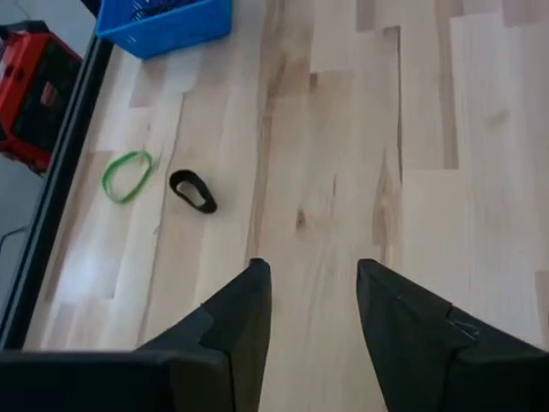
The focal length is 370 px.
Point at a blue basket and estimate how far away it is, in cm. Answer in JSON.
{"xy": [166, 23], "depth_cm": 39.4}
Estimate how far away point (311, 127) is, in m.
0.348
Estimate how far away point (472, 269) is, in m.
0.267
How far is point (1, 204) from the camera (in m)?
1.726
